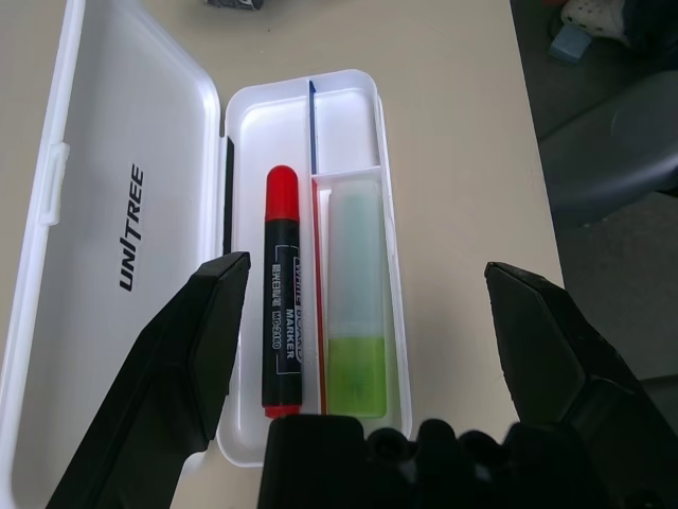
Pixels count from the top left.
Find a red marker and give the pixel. (x=284, y=330)
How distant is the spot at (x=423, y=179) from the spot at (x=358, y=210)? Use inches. 1.5
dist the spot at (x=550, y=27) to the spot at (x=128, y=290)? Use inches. 50.2
